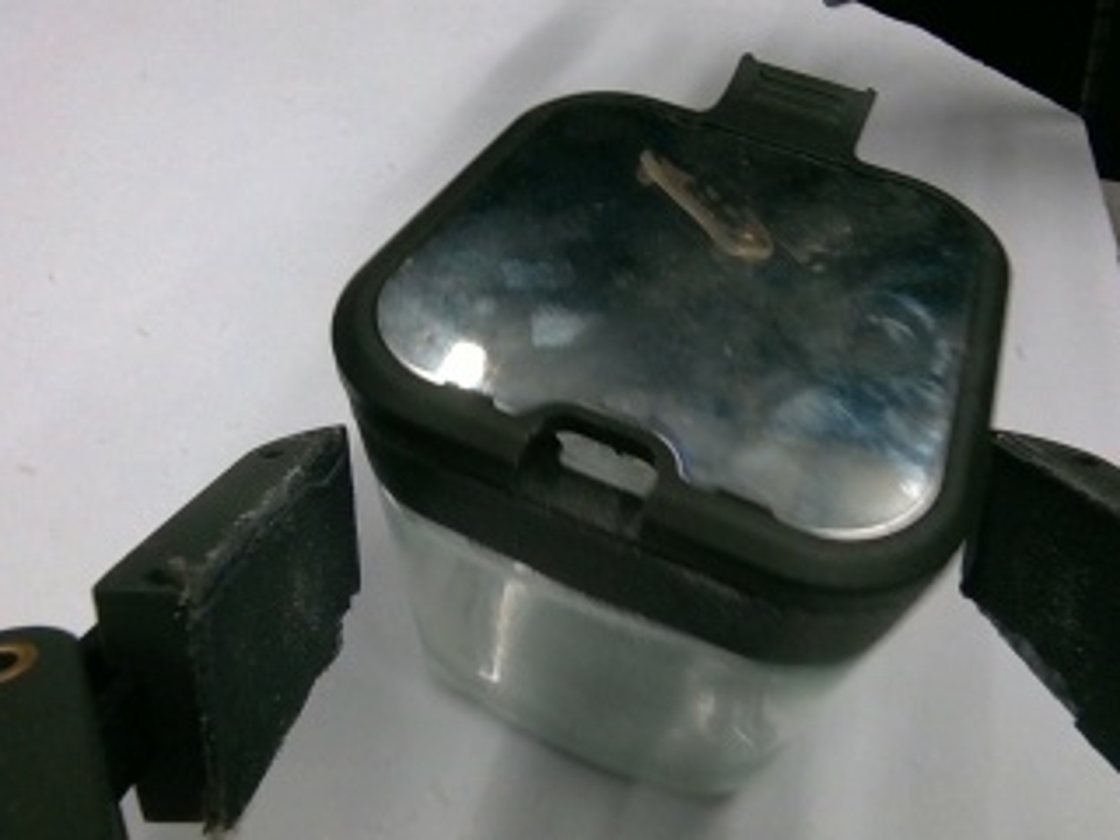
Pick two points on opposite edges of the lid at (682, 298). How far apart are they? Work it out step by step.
Real span: about 7.6 cm
Opposite edges: (421, 216), (989, 395)
Span in pixels = sqrt((989 - 421)^2 + (395 - 216)^2) = 596 px
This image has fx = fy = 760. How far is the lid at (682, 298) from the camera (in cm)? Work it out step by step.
Depth = focal length * real span / span in pixels = 760 * 7.6 / 596 = 9.7 cm
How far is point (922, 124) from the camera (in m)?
0.29
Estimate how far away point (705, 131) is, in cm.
12.4
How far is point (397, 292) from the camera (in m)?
0.10
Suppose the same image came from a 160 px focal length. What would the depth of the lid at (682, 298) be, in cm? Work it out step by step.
Depth = focal length * real span / span in pixels = 160 * 7.6 / 596 = 2.0 cm
